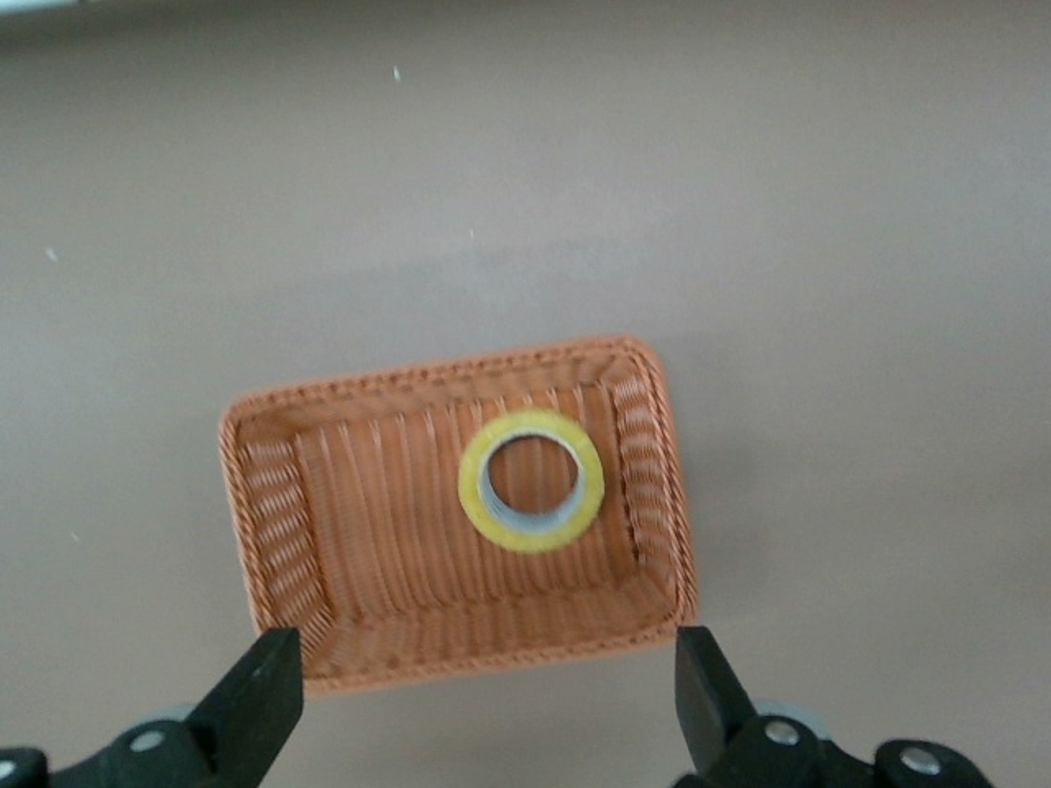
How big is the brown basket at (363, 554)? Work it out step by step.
Physical span ≈ 33.3 cm
Edge pixels: (239, 551), (681, 483)
Apparent span = sqrt((681 - 239)^2 + (551 - 483)^2) = 447 px
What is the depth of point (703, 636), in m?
0.142
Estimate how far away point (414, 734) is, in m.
0.547
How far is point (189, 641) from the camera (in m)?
0.542
